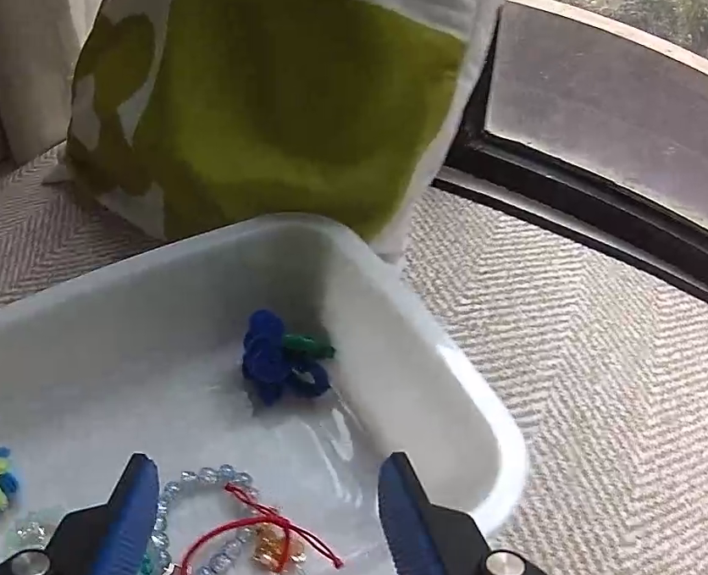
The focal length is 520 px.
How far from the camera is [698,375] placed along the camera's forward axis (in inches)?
12.77

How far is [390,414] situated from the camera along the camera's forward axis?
0.265 meters

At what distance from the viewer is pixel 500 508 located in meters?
0.181

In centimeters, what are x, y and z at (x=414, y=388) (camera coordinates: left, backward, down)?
(-3.0, -24.7, 4.8)

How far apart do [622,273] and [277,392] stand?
0.992 feet

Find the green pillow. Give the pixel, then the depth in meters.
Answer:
[294,57], 0.286 meters

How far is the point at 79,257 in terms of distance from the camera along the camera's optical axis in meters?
0.374

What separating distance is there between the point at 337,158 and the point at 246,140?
5.6 centimetres

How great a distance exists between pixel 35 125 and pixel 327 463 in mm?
488

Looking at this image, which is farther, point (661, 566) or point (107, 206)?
point (107, 206)

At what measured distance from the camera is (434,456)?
23.8 centimetres

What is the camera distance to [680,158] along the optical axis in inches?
15.71

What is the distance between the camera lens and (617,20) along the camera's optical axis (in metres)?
0.364

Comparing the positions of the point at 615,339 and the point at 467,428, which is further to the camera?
the point at 615,339

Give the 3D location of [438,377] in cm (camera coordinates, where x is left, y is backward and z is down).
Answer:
(-3.9, -23.2, 4.0)

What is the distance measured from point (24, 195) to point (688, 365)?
61.1cm

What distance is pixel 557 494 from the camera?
25.8 cm

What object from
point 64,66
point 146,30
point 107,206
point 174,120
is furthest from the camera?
point 64,66
